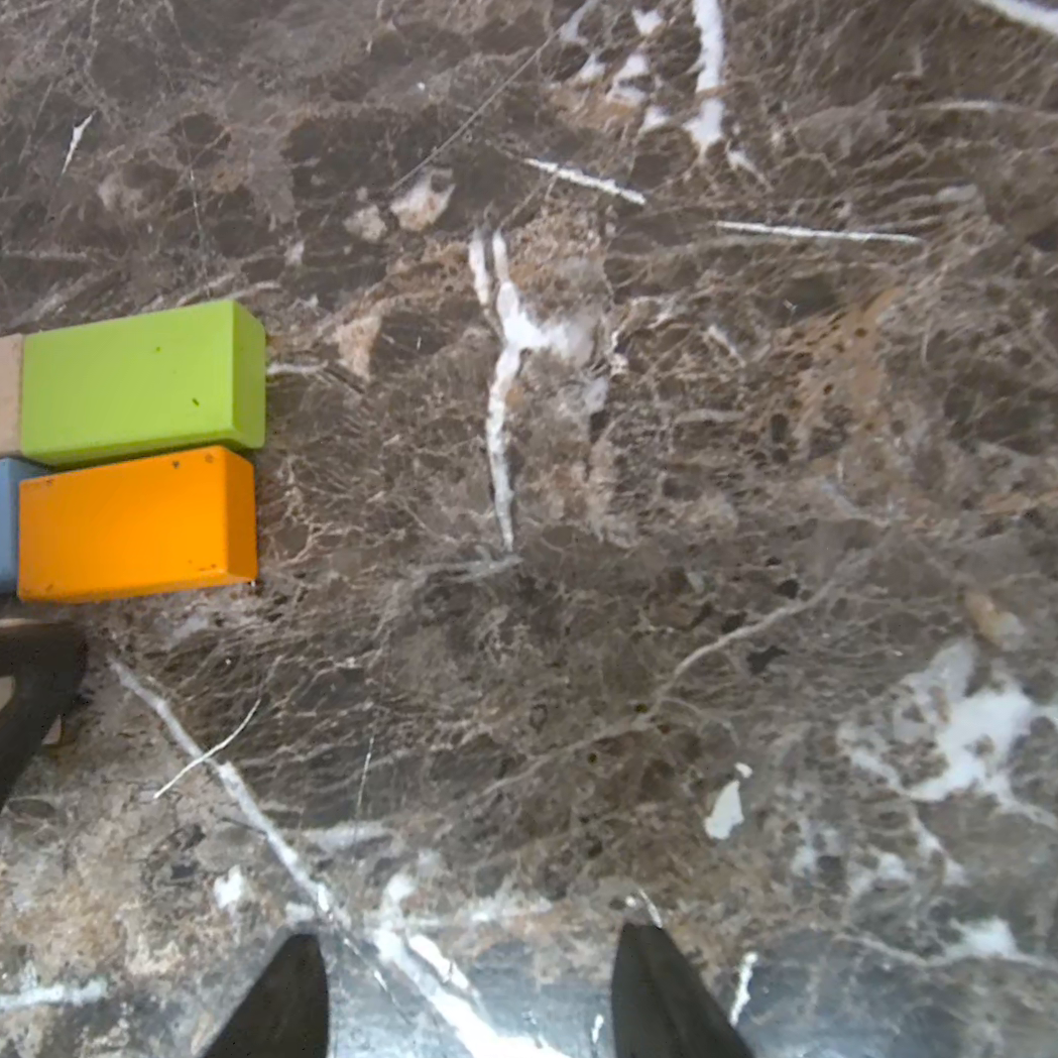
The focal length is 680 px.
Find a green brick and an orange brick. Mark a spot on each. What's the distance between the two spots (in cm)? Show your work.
Green brick: pixel (150, 383), depth ≈ 16.2 cm
Orange brick: pixel (144, 525), depth ≈ 15.9 cm
Gap across the image ≈ 3.2 cm
Depth gap = 16.2 - 15.9 = 0.3 cm
Straight-line distance = sqrt(gap across the image^2 + depth gap^2) = sqrt(3.2^2 + 0.3^2) = 3.2 cm
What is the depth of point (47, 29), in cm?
20.3
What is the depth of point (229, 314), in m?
0.159
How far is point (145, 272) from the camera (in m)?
0.185
